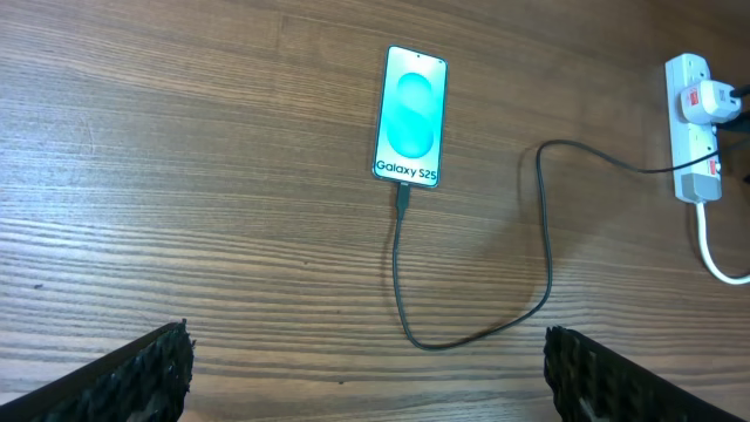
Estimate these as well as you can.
required jaw opening for the phone: 67 millimetres
